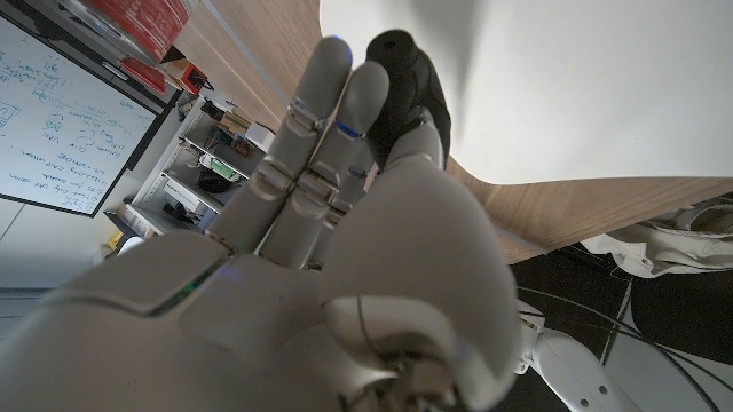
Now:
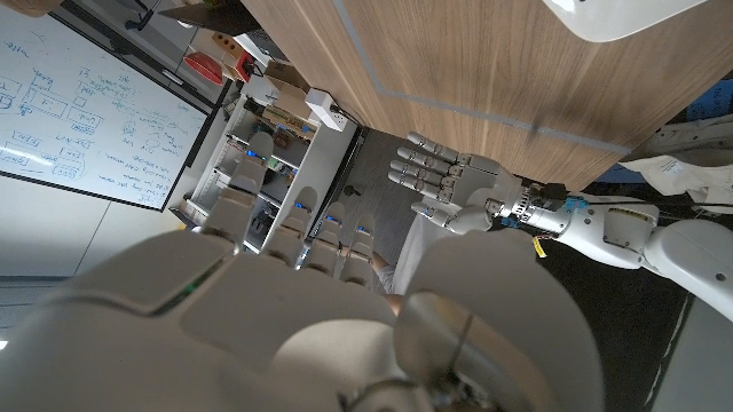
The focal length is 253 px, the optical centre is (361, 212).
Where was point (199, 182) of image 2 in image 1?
[143, 186]
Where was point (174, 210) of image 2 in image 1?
[110, 213]
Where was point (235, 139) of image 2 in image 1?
[188, 142]
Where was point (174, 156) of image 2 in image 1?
[112, 156]
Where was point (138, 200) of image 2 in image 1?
[61, 204]
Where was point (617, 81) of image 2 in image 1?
[527, 205]
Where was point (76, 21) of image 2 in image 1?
out of view
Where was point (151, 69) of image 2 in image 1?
[88, 59]
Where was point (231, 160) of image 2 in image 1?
[183, 165]
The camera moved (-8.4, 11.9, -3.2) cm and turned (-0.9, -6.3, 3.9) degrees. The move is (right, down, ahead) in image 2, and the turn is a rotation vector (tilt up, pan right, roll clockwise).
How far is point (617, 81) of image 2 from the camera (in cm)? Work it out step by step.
Match in image 1: (527, 205)
Lens distortion: small, but non-square pixels can throw off triangulation
Depth: about 30.5 cm
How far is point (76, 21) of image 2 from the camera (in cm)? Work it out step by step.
Match in image 1: out of view, so can't triangulate
Depth: about 127.7 cm
